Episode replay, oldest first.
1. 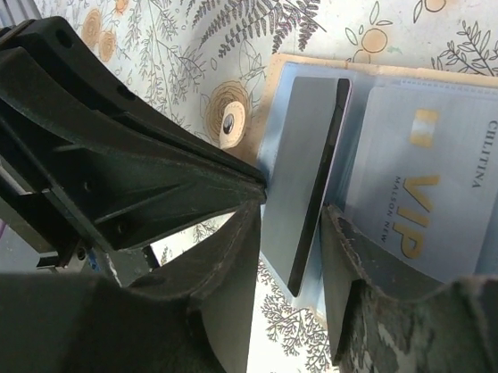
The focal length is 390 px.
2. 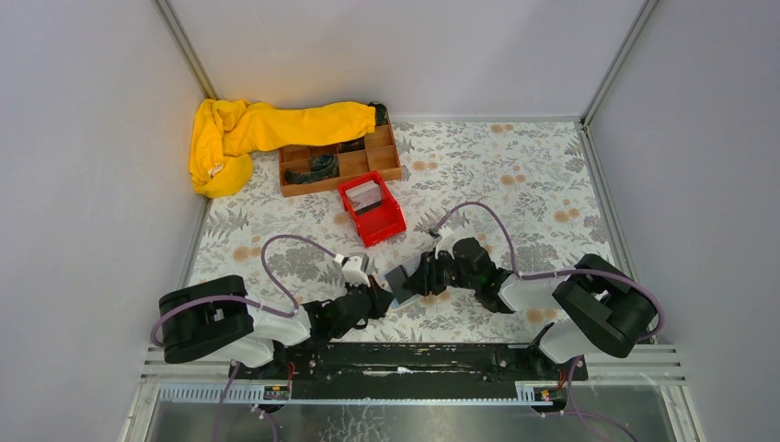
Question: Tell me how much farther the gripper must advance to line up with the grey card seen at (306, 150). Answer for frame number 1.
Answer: roughly 1.0 in

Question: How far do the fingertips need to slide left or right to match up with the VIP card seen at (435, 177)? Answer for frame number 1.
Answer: right by 1.8 in

